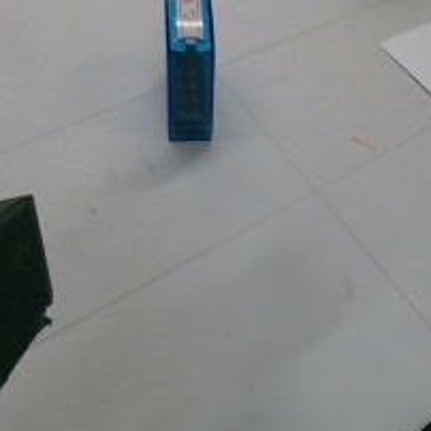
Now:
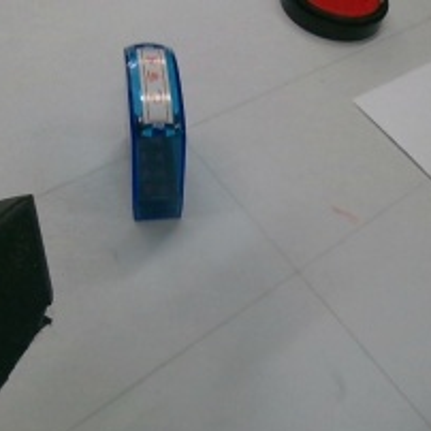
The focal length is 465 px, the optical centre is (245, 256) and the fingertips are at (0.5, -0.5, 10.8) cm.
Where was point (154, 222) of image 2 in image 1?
[187, 144]
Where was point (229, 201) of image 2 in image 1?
[255, 129]
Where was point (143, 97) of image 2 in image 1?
[178, 22]
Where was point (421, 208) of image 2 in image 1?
out of view
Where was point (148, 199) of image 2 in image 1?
[181, 119]
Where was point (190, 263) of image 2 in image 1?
[218, 179]
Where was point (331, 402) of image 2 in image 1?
[339, 303]
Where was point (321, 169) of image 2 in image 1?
[344, 104]
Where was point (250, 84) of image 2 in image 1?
[282, 27]
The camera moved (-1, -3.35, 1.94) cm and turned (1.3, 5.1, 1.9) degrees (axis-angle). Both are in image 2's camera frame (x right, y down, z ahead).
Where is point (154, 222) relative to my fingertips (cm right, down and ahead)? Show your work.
Match in image 1: (187, 144)
Lens distortion: small
Corrected for the turn = (187, 144) rotated by (-1.3, -5.1, -1.9) degrees = (141, 156)
Shift in y = 156 - 222 = -66 px
Pixels from centre = 156 - 256 = -100 px
Depth = (focal length × move down - pixels from centre × move ahead) / shift = (465 × (-3.35) - (-100) × 1.94) / (-66) = (-1557.75 - (-194)) / (-66) = -1363.75 / (-66) = 20.7 cm
Right of the camera = (x - centre x) × depth / focal length = (154 - 245) × 20.7 / 465 = -4.1 cm
Down from the camera = (y - centre y) × depth / focal length = (222 - 256) × 20.7 / 465 = -1.5 cm
Offset = (right, down, depth) - fingertips = (-4.1, -1.5, 20.7) - (0.5, -0.5, 10.8) = (-4.6, -1.0, 9.9) cm
Between the fingers? no
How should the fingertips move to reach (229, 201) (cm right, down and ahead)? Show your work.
Match in image 1: (255, 129)
Lens distortion: small
Corrected for the turn = (255, 129) rotated by (-1.3, -5.1, -1.9) degrees = (210, 140)
Shift in y = 140 - 201 = -61 px
Pixels from centre = 140 - 256 = -116 px
Depth = (focal length × move down - pixels from centre × move ahead) / shift = (465 × (-3.35) - (-116) × 1.94) / (-61) = (-1557.75 - (-225.04)) / (-61) = -1332.71 / (-61) = 21.8 cm
Right of the camera = (x - centre x) × depth / focal length = (229 - 245) × 21.8 / 465 = -0.8 cm
Down from the camera = (y - centre y) × depth / focal length = (201 - 256) × 21.8 / 465 = -2.6 cm
Offset = (right, down, depth) - fingertips = (-0.8, -2.6, 21.8) - (0.5, -0.5, 10.8) = (-1.3, -2.1, 11.0) cm
Between the fingers? no
